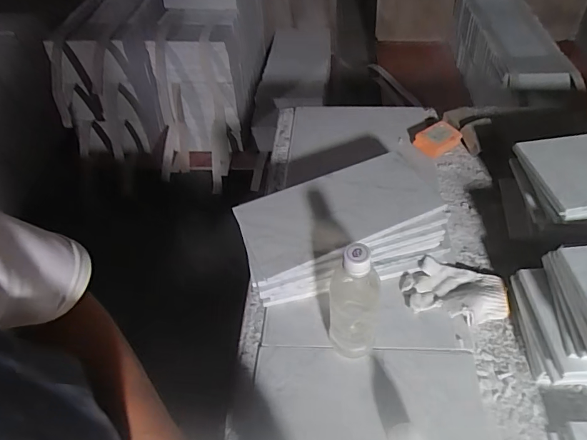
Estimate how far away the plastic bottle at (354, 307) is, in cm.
51.7
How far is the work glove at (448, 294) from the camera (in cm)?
63.7
